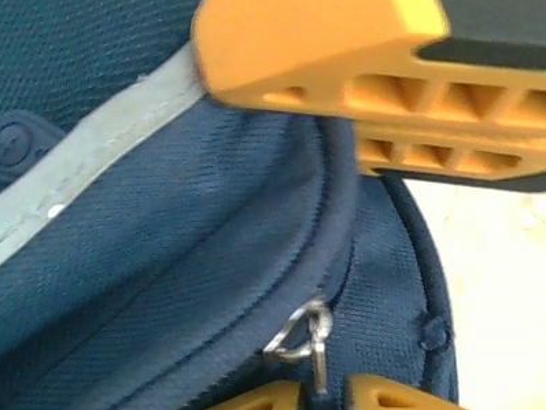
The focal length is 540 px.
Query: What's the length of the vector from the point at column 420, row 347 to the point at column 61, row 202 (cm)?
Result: Just about 7.5 centimetres.
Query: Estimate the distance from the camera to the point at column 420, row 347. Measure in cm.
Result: The camera is 11.0 centimetres from the point at column 420, row 347.
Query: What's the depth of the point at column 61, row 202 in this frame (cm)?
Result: I'd estimate 8.0 centimetres.
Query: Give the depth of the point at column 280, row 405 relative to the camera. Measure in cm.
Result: 7.8 centimetres or so.
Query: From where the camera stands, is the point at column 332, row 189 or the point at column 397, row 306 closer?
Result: Should be the point at column 332, row 189.
